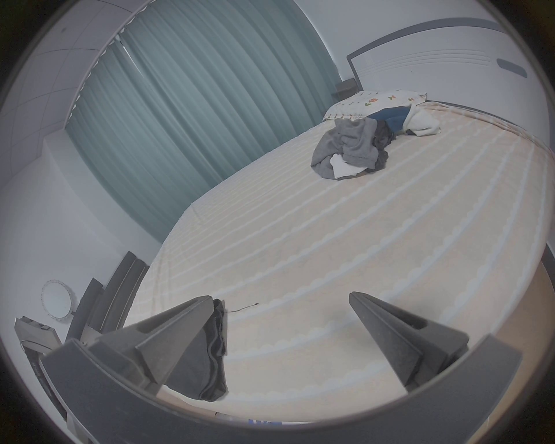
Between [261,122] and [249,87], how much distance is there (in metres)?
0.372

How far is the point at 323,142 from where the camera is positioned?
459mm

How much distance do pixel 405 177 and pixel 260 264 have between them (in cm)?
41.1

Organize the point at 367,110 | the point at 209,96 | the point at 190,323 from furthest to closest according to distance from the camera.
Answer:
the point at 209,96 → the point at 367,110 → the point at 190,323

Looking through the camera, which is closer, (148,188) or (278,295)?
(278,295)

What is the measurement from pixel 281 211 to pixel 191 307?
1.323 ft

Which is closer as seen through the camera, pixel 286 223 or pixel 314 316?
pixel 314 316

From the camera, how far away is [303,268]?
279 mm

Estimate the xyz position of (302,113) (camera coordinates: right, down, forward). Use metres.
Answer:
(0.254, -1.094, 1.289)

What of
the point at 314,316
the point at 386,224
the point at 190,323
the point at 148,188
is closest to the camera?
the point at 190,323

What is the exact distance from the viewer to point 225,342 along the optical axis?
238mm

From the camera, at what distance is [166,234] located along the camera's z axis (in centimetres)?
202.3

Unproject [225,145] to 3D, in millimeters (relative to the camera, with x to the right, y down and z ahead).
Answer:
(-539, -805, 1422)

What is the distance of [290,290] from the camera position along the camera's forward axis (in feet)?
0.854

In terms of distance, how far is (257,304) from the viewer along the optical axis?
0.272 metres

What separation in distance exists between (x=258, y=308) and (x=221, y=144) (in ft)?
5.280

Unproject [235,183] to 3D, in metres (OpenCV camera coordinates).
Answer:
(-0.294, -0.271, 1.024)

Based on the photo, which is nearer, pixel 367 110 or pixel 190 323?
pixel 190 323

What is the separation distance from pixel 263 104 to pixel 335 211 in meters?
1.444

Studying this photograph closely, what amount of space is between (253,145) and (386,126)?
4.336 ft

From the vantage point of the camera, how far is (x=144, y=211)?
1.749 m

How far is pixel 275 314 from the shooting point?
240 millimetres

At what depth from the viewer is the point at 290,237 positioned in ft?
1.177
